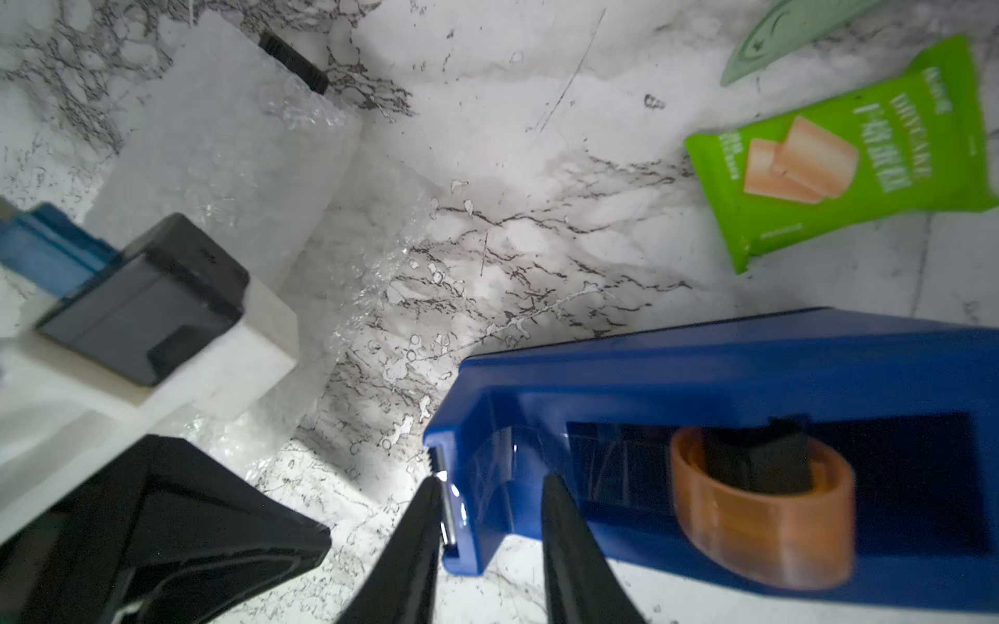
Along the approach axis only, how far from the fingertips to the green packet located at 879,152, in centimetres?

6.6 centimetres

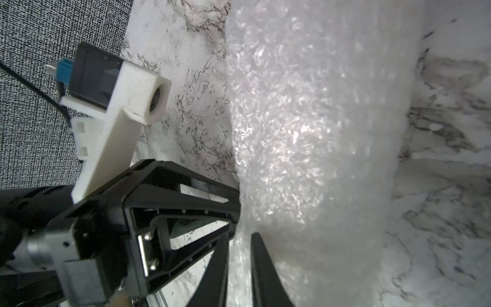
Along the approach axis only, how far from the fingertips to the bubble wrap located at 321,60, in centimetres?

1.4 centimetres

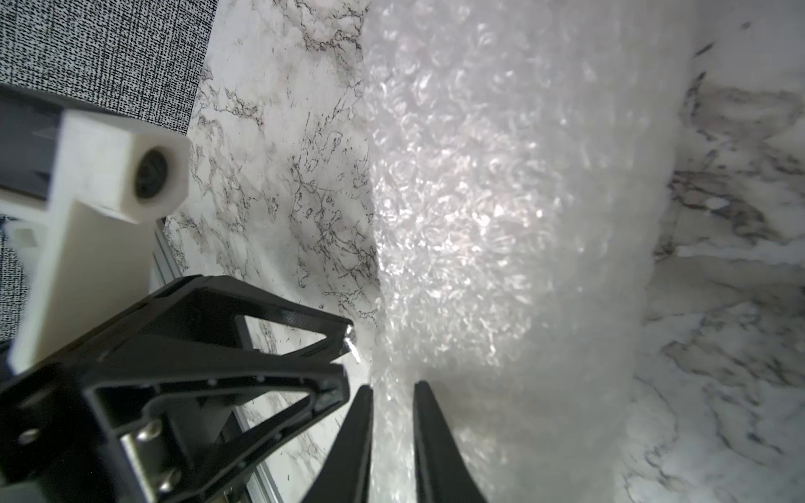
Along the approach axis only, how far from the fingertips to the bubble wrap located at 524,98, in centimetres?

1.3 centimetres

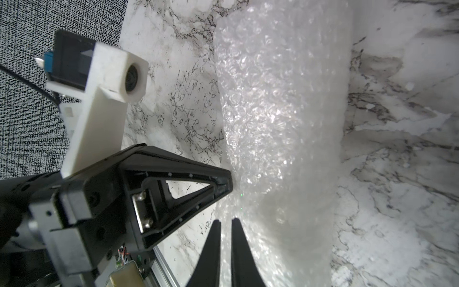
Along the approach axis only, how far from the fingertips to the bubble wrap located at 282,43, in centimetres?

3.9 centimetres

